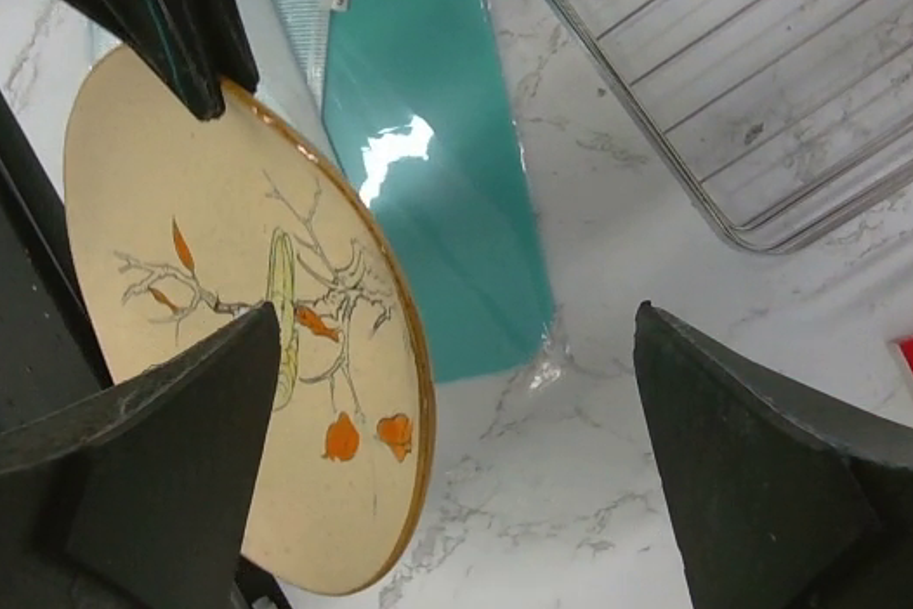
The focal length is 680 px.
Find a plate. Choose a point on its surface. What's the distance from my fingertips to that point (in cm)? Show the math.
Where the fingertips would meet: pixel (454, 334), depth ≈ 14.9 cm
Plate: pixel (205, 254), depth ≈ 24.1 cm
Forward = object depth - fingertip depth = 24.1 - 14.9 = 9.2 cm
Right of the fingertips ≈ -9.0 cm
Down from the fingertips ≈ -1.5 cm
Distance = √(forward² + right² + down²) = √(9.2² + (-9.0)² + (-1.5)²) = 13.0 cm
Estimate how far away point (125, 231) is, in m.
0.260
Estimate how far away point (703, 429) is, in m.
0.108
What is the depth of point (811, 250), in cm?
33.8
